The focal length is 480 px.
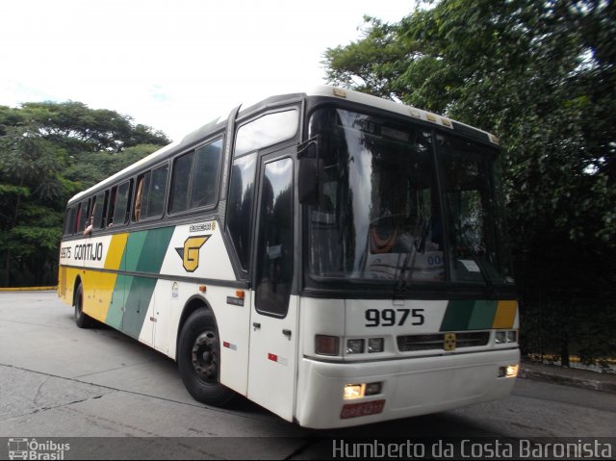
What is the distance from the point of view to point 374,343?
3656 millimetres

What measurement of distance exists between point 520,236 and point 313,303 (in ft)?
17.7

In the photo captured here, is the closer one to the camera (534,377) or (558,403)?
(558,403)

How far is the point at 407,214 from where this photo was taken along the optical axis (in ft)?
13.3

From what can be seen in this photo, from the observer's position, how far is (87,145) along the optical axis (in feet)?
103

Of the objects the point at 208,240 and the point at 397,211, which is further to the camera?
the point at 208,240

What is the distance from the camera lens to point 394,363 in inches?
144

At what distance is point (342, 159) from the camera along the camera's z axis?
12.5ft

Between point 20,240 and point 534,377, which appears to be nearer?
point 534,377

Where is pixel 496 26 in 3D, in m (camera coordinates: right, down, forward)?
(2.69, -2.92, 6.88)

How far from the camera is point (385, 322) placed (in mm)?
3689

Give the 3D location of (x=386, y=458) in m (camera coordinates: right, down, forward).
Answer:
(0.64, 1.86, 3.92)

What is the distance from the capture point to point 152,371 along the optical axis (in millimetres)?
6805

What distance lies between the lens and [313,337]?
351cm

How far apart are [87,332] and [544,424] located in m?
8.74

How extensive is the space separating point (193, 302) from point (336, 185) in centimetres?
259

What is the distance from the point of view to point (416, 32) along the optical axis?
847cm

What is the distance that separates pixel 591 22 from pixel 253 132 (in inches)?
166

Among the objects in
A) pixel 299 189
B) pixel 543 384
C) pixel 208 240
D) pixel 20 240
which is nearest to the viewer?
pixel 299 189

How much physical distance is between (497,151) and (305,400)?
319cm

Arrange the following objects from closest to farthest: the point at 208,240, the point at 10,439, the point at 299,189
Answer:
the point at 299,189 < the point at 10,439 < the point at 208,240

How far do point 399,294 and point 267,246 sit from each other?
1180mm

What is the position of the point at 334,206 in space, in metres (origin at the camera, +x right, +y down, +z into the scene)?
(0.20, -0.19, 3.71)
